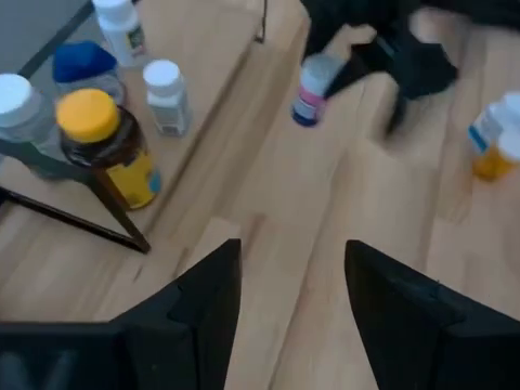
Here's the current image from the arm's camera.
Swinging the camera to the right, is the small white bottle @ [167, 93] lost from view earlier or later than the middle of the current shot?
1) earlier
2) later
1
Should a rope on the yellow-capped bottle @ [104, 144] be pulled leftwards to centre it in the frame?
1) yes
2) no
2
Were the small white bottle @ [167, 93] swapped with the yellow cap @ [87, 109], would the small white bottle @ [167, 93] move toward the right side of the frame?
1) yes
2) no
2
